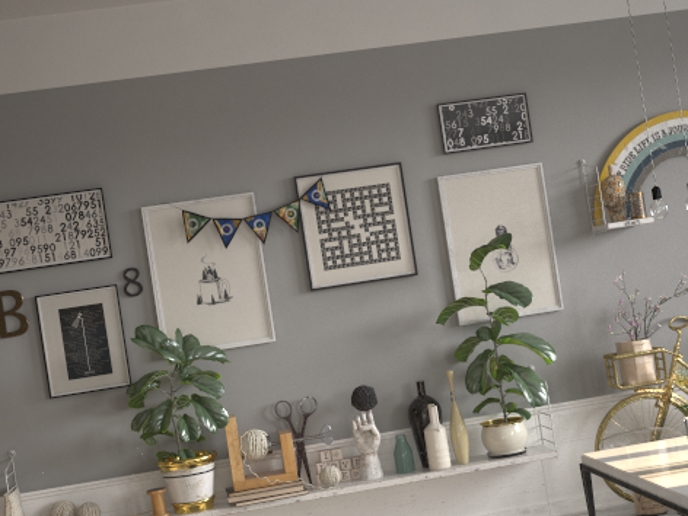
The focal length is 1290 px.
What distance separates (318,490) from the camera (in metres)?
6.51

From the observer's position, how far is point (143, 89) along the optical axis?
22.2 feet

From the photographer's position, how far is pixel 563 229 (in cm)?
696

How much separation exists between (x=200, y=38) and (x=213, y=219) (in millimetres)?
954

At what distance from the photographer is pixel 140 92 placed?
676 centimetres

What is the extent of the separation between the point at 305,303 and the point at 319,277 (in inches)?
6.2

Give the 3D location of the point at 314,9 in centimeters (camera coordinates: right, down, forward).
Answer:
(-16, -132, 686)

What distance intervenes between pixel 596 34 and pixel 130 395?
315 centimetres

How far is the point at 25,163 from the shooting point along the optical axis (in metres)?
6.68

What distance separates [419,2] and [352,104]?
663 mm

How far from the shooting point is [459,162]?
691 cm

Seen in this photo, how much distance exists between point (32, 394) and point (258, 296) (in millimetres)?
1250

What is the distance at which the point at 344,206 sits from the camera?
682 cm

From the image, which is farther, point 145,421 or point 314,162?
point 314,162

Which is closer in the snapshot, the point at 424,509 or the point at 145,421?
the point at 145,421

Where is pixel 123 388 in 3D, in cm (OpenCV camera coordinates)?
(-114, 67, 669)

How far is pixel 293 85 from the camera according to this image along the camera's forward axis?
6836 millimetres

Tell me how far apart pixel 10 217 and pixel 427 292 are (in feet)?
7.18

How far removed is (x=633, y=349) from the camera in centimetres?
671

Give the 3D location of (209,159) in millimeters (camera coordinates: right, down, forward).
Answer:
(-703, -514, 6780)
